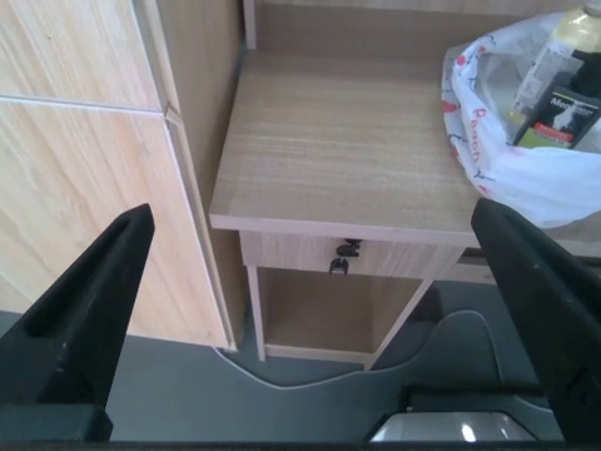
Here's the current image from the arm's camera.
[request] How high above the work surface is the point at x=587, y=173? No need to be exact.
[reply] 3in
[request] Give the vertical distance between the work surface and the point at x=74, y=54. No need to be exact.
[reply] 7in
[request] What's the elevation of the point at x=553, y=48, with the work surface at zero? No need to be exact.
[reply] 4in
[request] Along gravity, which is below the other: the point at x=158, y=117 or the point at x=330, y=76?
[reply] the point at x=330, y=76
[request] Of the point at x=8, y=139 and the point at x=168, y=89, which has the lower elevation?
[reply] the point at x=8, y=139
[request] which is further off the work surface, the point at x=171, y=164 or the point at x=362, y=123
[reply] the point at x=171, y=164
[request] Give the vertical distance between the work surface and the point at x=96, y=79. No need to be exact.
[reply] 6in
